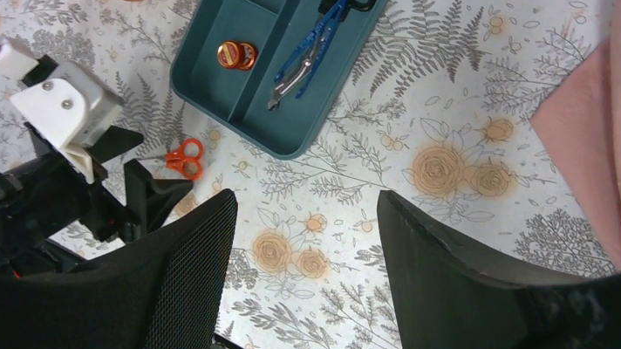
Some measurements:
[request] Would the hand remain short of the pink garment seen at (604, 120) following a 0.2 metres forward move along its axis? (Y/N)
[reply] N
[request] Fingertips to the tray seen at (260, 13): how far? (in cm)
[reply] 25.6 centimetres
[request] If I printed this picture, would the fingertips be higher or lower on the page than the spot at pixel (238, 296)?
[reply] higher
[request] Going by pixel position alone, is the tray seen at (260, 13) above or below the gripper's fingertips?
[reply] above
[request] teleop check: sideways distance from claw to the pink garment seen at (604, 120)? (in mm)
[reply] 210 millimetres right
